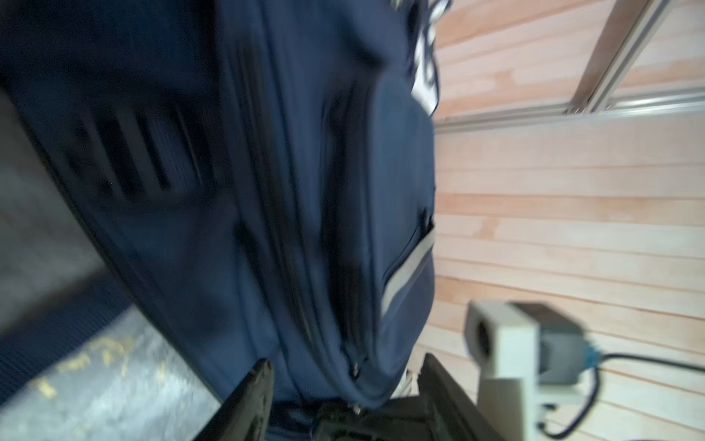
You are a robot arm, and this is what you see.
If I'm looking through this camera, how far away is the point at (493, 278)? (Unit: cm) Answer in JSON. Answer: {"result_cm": 70}
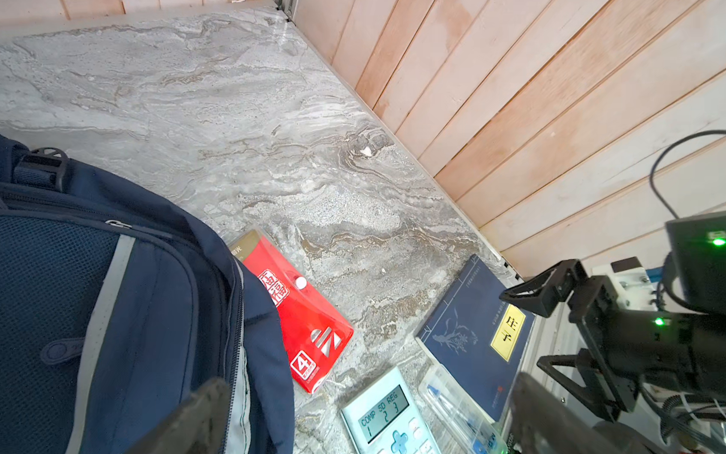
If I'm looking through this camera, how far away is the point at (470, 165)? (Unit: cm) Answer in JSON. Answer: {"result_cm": 55}
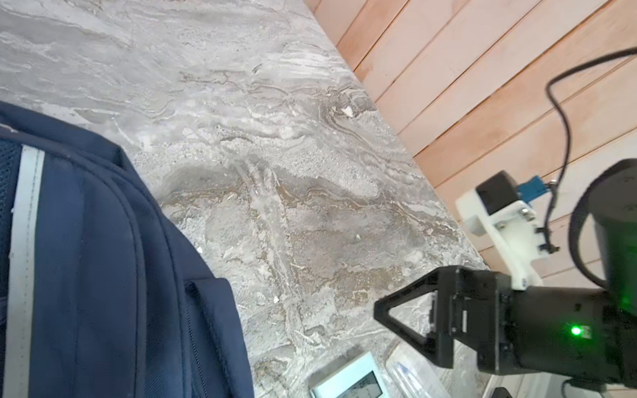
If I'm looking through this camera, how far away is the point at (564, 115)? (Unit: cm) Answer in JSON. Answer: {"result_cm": 50}
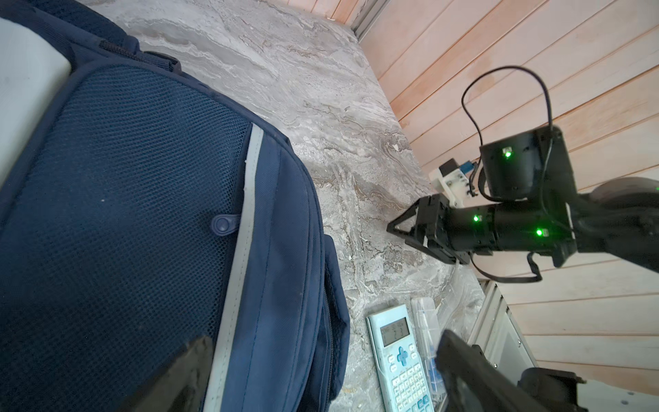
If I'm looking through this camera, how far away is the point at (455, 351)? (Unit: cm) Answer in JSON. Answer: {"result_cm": 8}
